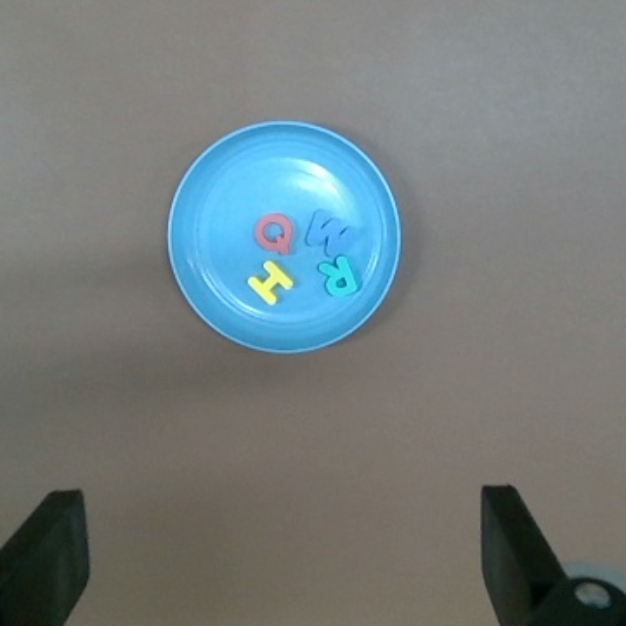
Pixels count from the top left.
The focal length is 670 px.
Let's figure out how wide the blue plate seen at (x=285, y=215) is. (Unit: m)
Somewhere near 0.197 metres.

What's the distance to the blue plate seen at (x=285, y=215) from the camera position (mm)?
Maybe 583 millimetres.

